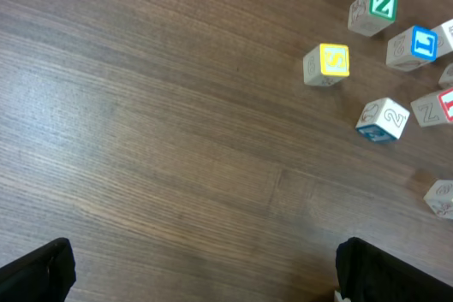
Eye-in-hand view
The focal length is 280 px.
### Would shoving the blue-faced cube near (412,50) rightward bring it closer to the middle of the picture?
no

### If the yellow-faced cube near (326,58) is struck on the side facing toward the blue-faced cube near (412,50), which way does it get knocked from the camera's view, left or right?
left

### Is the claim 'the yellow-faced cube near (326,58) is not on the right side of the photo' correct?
no

